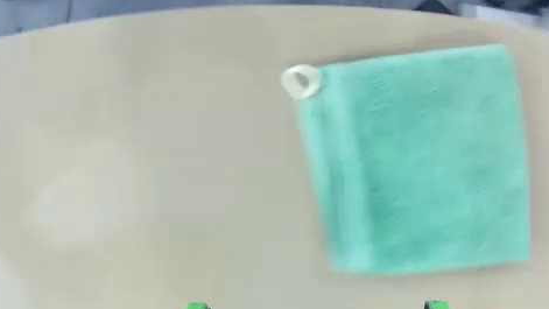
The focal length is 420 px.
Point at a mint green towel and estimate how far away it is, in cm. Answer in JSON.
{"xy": [414, 137], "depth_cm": 33.2}
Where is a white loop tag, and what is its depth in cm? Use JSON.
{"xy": [301, 81], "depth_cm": 36.3}
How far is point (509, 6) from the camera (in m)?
1.03
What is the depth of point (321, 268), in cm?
39.7
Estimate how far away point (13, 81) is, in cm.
43.4
